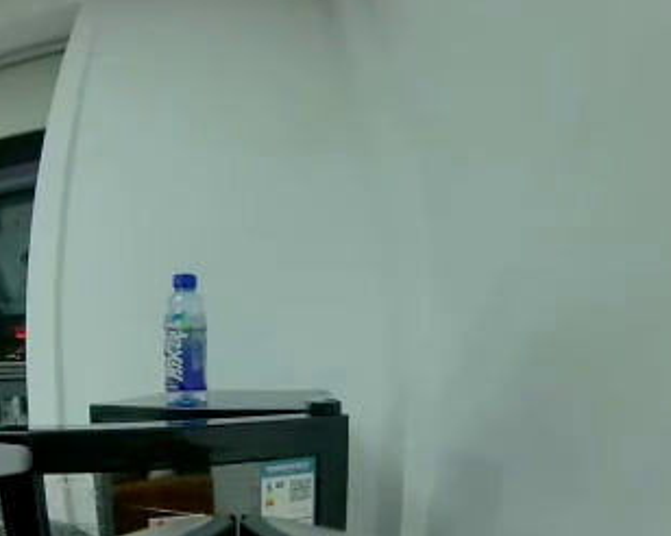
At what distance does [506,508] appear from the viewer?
19.77 inches

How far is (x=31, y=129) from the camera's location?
99.2cm

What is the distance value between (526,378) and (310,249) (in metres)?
0.600

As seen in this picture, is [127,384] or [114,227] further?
[114,227]

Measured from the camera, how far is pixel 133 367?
0.702 metres

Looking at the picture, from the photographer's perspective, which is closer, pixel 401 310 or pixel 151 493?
pixel 151 493

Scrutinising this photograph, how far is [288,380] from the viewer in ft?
2.633

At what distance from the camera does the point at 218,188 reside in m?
0.908

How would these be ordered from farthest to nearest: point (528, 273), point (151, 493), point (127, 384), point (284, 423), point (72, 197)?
1. point (72, 197)
2. point (127, 384)
3. point (528, 273)
4. point (284, 423)
5. point (151, 493)

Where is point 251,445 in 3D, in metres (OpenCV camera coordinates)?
(-0.080, 0.179, 0.293)

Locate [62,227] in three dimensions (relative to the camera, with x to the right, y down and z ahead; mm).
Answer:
(-755, -162, 750)

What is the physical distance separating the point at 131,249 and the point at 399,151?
2.595 feet

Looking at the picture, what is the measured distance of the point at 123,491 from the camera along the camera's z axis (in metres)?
0.210

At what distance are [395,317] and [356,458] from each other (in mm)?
392

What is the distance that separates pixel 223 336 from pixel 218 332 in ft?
0.053

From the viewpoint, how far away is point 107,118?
0.891 metres

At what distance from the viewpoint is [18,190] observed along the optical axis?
978mm

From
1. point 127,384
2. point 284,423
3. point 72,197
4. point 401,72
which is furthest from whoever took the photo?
point 401,72

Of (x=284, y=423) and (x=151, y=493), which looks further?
(x=284, y=423)

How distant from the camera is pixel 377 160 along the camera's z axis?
1062 mm

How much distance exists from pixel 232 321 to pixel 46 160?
0.787 metres

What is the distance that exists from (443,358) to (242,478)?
58.9 cm

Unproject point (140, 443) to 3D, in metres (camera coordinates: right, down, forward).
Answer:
(-0.172, 0.154, 0.230)
